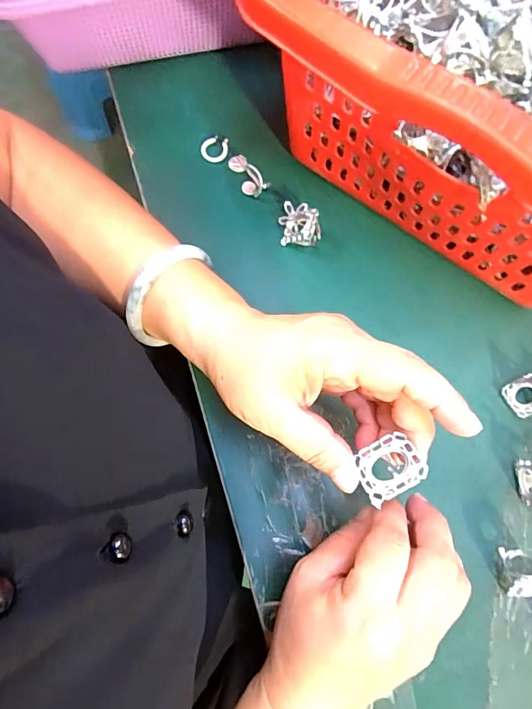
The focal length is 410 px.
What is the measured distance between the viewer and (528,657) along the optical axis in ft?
0.864

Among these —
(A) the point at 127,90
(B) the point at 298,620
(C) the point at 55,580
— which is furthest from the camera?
(A) the point at 127,90

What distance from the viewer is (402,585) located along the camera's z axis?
20.0cm

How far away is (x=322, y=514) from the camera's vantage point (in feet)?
0.921

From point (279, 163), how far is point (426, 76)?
0.172 metres

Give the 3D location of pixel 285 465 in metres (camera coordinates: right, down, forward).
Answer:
(0.014, 0.078, 0.289)

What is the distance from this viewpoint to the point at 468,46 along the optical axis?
217 mm

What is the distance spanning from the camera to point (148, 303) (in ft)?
0.772

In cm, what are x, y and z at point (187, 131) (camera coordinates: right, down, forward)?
(-6.9, -19.5, 36.1)

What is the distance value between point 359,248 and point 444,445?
0.538 ft

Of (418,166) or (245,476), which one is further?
(245,476)

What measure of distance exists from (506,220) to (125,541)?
0.265 metres

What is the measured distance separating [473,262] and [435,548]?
0.207 m

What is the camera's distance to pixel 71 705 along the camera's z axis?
0.130 m

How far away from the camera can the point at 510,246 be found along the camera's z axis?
269 millimetres

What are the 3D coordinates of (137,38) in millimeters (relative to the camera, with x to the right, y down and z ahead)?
(-105, -258, 337)

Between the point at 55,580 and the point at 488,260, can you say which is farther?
the point at 488,260

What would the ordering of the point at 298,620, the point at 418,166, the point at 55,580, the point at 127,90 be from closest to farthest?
the point at 55,580
the point at 298,620
the point at 418,166
the point at 127,90

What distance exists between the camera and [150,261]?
0.237m

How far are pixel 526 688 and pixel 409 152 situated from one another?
13.31 inches

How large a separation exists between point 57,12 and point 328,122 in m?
0.206

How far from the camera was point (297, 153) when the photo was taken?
0.335 metres

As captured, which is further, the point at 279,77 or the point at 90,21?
the point at 279,77
